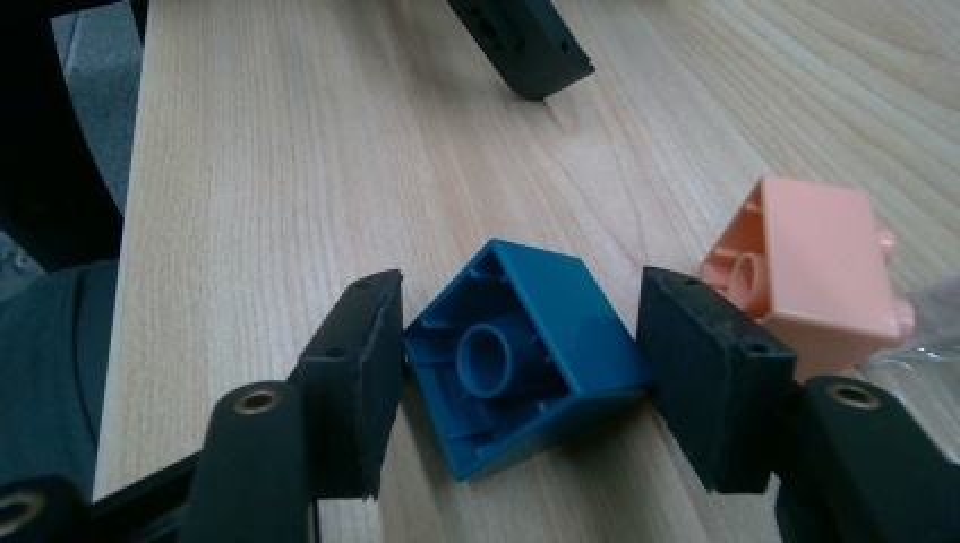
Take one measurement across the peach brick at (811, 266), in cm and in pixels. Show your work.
Actual size ≈ 3.5 cm
Opposite edges: (748, 199), (890, 348)
Size in the image = √((890 - 748)² + (348 - 199)²) = 206 px
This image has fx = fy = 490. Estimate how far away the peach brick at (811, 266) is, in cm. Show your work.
Distance = focal length × actual size / size in the image = 490 × 3.5 / 206 = 8.3 cm
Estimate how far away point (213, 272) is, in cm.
12.2
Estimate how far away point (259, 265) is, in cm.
12.2
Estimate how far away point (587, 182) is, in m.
0.14
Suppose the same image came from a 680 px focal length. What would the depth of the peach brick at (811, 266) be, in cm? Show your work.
Distance = focal length × actual size / size in the image = 680 × 3.5 / 206 = 11.6 cm
